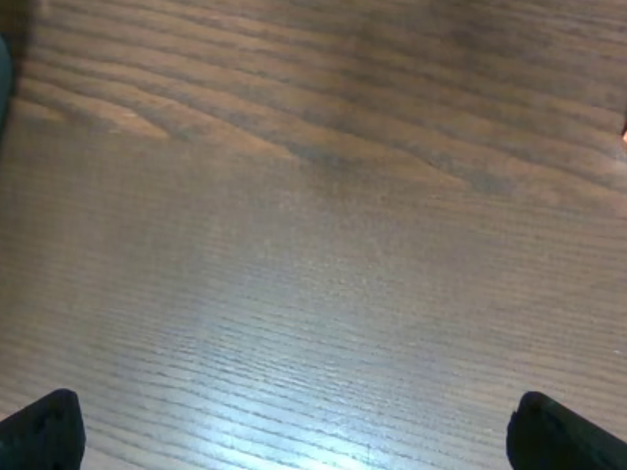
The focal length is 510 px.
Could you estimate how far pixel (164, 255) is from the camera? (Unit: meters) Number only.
0.277
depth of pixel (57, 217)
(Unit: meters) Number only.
0.281
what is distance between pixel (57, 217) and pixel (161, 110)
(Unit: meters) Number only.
0.084
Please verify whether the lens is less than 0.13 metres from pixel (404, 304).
No
